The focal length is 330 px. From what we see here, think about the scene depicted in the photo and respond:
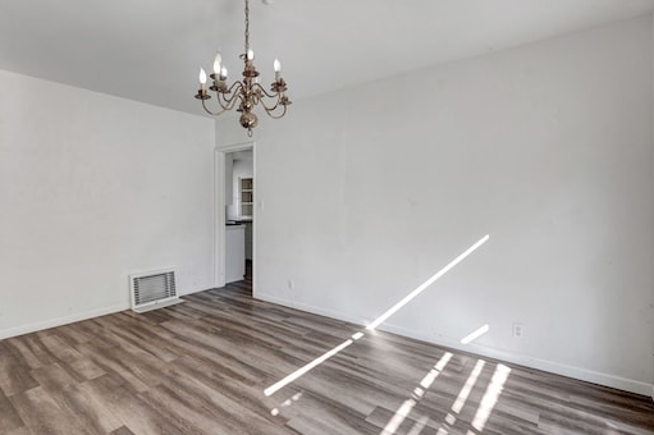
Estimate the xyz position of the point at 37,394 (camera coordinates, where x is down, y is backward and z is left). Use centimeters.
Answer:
(126, -229, 207)

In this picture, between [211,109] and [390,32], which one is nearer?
[390,32]

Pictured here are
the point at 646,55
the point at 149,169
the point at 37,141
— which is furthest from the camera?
the point at 149,169

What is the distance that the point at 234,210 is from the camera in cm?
822

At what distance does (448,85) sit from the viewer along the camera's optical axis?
3.15 m

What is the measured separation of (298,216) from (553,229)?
265cm

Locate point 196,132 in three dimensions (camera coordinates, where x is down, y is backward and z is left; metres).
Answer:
(-1.32, -4.87, 2.02)

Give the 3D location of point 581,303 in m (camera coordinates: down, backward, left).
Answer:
(0.65, -2.70, -1.92)

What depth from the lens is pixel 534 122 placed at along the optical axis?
2.79m

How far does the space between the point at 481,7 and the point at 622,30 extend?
1098 millimetres

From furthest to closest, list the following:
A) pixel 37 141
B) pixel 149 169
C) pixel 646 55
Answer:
pixel 149 169, pixel 37 141, pixel 646 55

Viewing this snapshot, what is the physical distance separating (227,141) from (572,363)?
471 centimetres

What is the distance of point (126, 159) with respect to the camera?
4.08 meters

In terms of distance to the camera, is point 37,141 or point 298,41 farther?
point 37,141

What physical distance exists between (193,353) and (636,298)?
3.49 m

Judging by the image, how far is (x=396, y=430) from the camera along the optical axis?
83.2 inches

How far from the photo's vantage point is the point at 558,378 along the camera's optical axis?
9.05 feet

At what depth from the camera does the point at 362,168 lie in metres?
3.69

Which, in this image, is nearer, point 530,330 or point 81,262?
point 530,330

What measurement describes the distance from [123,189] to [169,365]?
8.00ft

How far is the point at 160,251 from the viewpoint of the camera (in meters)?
4.53

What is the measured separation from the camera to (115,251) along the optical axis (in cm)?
404

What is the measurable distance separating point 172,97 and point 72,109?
1105 mm
